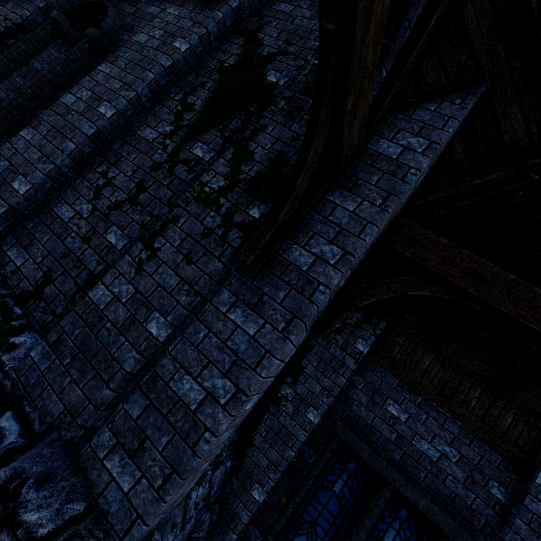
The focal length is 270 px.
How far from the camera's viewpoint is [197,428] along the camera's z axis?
213cm

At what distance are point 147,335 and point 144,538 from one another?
1560 mm

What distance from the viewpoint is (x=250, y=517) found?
4.34m

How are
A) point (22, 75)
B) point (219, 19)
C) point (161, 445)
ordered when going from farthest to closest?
point (22, 75)
point (219, 19)
point (161, 445)

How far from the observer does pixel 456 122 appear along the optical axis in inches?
109

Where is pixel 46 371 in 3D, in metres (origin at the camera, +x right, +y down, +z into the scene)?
(-2.06, 0.93, 2.50)

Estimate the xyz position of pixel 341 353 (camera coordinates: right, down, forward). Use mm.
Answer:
(1308, 1525, 4953)

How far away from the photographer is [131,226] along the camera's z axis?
3.31 meters

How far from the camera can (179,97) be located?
4.02 m

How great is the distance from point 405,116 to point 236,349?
2.95 metres

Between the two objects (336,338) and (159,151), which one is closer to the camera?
(159,151)

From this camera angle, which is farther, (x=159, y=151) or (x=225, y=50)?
(x=225, y=50)

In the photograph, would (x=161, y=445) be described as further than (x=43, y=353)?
No

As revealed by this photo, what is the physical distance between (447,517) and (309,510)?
214 centimetres

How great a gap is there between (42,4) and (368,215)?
7.57 metres

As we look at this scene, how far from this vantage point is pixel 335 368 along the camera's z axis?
4883mm

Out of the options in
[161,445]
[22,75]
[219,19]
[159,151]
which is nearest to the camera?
[161,445]

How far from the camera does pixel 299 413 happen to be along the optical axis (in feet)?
15.5

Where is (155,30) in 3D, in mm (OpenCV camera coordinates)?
(-1791, -3761, 4230)

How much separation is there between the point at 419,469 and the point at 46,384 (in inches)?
211

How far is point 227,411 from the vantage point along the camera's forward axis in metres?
2.14

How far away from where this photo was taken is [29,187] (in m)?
3.47

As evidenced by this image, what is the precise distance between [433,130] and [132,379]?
149 inches
